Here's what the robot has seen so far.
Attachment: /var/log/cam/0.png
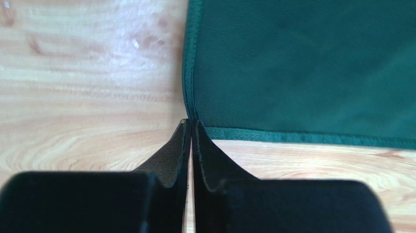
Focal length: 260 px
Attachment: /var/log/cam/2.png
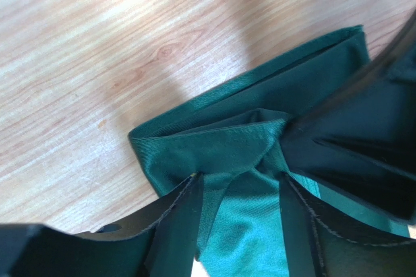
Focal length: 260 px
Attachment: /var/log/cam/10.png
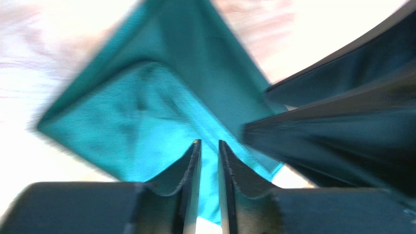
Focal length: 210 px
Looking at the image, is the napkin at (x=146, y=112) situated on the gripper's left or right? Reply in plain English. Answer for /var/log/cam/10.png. My answer: left.
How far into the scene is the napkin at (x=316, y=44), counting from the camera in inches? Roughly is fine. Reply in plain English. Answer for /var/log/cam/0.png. I'd estimate 6 in.
